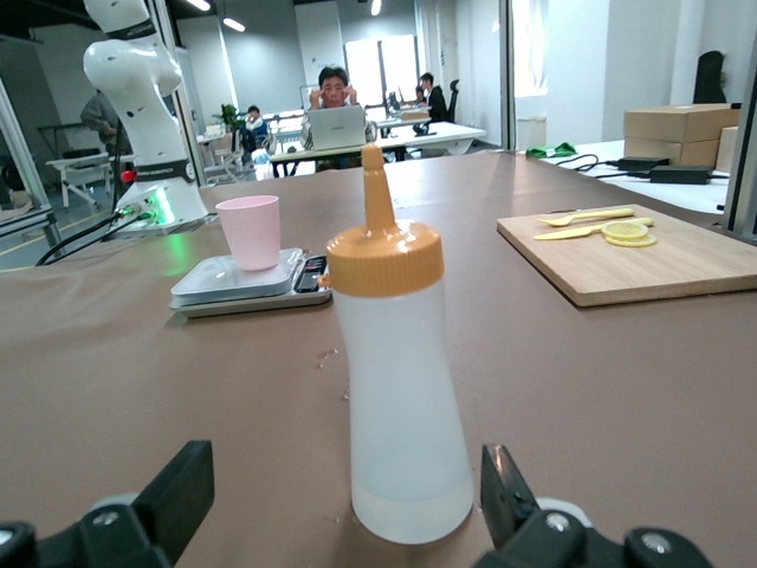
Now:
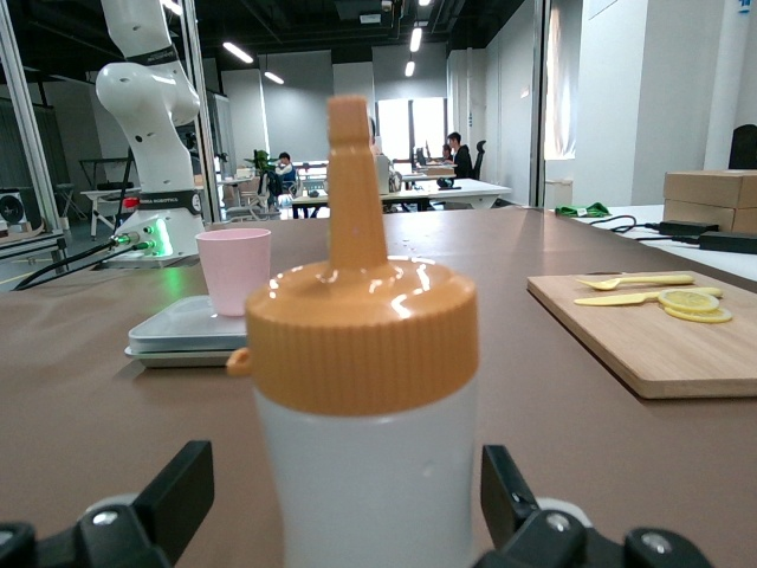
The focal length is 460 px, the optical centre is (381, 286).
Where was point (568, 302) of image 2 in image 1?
[529, 238]
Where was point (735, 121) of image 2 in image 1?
[700, 48]
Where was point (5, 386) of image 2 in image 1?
[77, 341]
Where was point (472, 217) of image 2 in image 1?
[449, 164]
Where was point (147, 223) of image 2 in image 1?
[147, 194]
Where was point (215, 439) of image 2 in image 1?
[262, 361]
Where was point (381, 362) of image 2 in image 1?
[398, 272]
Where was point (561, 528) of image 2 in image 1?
on the gripper
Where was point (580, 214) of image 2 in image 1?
[548, 155]
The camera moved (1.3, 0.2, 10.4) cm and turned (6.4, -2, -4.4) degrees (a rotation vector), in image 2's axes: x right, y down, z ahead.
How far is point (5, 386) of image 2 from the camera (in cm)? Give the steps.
In image 1: (77, 341)
Lens distortion: small
With the camera's turn undone = (77, 341) rotated by (-6.4, 2, 4.4) degrees = (89, 369)
Disparity in x = 89 - 5 = 84 px
Pixels from centre = 89 - 381 = -292 px
Depth = (focal length × move right - pixels from centre × move ahead) / disparity = (460 × 1.3 - (-292) × 10.4) / 84 = (598 - (-3036.8)) / 84 = 3634.8 / 84 = 43.3 cm
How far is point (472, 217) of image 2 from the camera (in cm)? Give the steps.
In image 1: (449, 164)
Lens distortion: small
With the camera's turn undone = (449, 164) rotated by (-6.4, 2, 4.4) degrees = (471, 223)
Disparity in y = 223 - 217 = 6 px, too small to triangulate
Depth by eye ≈ 147.4 cm
